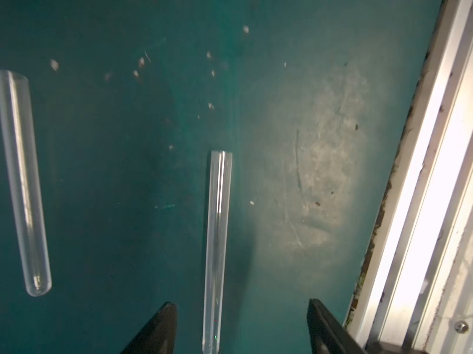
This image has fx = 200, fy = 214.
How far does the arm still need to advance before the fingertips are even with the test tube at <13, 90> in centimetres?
9.8
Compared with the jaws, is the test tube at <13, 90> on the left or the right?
left
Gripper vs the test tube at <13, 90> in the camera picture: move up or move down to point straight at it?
up
